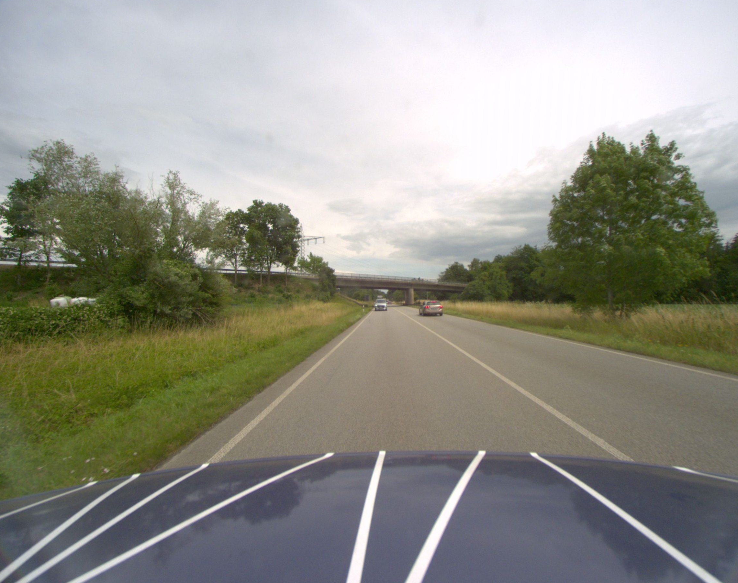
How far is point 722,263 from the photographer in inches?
2495

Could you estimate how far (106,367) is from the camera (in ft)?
25.4

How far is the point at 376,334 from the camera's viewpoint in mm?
14146

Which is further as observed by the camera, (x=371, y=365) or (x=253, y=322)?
(x=253, y=322)

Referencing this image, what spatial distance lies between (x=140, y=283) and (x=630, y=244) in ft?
70.9

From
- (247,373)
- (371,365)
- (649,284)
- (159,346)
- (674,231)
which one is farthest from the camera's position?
(674,231)

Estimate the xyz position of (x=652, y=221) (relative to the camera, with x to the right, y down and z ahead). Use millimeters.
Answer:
(13428, -3291, 13459)

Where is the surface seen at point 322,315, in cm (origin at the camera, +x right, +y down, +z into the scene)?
(-488, 266, 3168)

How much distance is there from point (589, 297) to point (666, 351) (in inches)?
314

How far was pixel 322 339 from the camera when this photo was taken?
40.6 feet

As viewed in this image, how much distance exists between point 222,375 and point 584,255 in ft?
54.0

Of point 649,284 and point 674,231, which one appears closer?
point 649,284

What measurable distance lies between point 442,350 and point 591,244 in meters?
11.2

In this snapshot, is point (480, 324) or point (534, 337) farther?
point (480, 324)

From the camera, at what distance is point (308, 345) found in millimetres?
10691

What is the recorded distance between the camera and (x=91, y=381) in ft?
20.7

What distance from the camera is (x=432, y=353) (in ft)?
29.3

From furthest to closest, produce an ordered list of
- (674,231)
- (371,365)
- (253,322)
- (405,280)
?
(405,280) > (253,322) > (674,231) > (371,365)

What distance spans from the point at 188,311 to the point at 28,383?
6.25 metres

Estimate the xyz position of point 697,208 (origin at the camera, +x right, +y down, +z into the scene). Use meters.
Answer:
(13.31, -3.33, 11.43)

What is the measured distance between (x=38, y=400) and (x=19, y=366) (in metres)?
3.00

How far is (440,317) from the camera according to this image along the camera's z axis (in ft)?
85.7

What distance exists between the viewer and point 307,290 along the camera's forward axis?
55.9 metres
